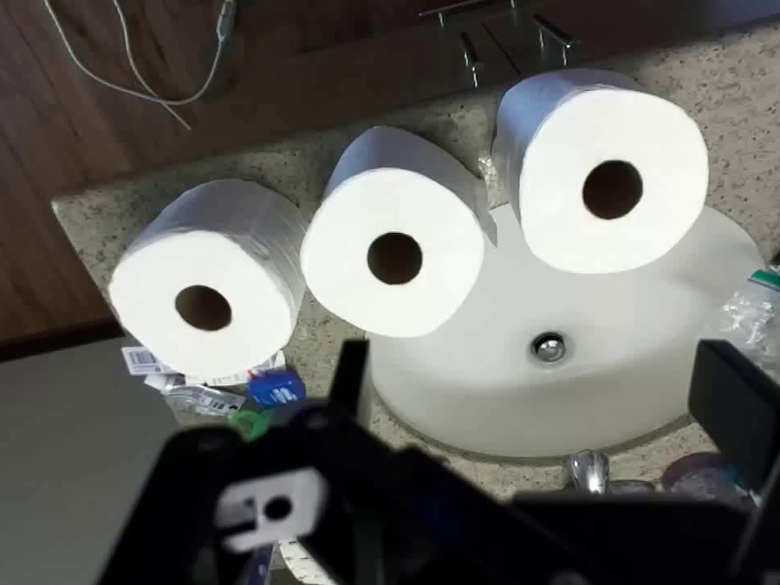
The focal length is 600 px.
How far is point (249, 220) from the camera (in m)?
0.462
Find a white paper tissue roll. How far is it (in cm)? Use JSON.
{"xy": [208, 283], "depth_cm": 44.3}
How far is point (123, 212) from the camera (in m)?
0.539
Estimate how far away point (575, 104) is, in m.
0.375
